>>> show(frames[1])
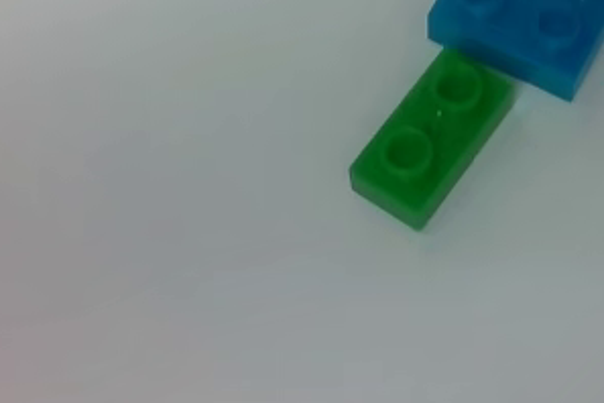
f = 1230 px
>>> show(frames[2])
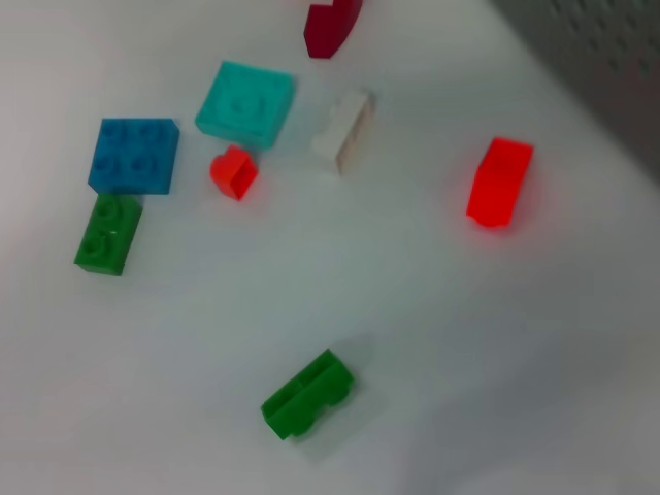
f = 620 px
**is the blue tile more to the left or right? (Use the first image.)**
right

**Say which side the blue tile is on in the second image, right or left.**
left

